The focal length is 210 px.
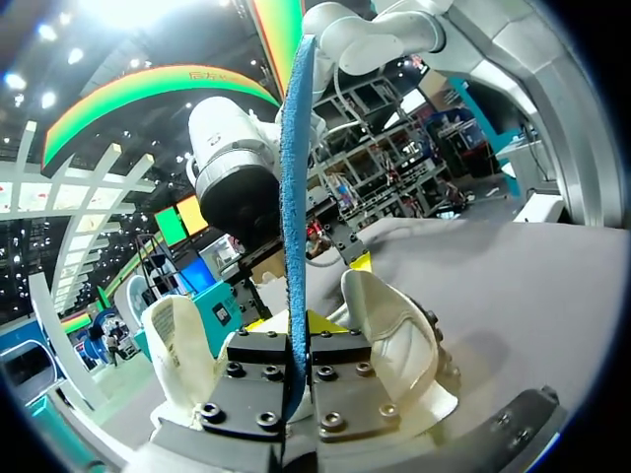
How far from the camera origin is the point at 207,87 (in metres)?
3.377

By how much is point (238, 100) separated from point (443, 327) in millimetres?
5997

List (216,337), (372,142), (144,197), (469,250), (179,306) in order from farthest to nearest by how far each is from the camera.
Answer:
(144,197)
(372,142)
(216,337)
(469,250)
(179,306)

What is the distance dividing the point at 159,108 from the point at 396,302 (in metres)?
5.742

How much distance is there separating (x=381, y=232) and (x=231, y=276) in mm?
622

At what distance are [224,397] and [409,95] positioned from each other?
6.782 meters

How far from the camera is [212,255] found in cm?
687.5

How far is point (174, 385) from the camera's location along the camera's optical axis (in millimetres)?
82

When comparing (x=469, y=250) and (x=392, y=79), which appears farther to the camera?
(x=392, y=79)

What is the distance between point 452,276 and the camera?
22.6 centimetres

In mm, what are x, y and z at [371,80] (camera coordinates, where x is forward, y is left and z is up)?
(2049, -814, 2000)

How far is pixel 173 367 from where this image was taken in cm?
9.2

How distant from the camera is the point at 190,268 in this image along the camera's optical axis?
6497 millimetres

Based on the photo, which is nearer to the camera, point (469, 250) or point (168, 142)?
point (469, 250)

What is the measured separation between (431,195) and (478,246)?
8.841 feet

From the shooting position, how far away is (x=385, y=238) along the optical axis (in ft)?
1.944

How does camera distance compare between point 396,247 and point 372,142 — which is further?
point 372,142

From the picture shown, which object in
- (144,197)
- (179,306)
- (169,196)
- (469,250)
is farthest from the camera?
(169,196)

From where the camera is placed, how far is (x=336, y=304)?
37.9 centimetres

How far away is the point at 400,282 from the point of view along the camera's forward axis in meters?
0.308

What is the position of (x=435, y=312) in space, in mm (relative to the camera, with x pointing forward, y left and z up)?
(190, -142, -86)

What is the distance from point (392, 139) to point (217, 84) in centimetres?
410.9

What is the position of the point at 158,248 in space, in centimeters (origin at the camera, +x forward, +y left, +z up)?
(229.4, 202.2, -17.8)
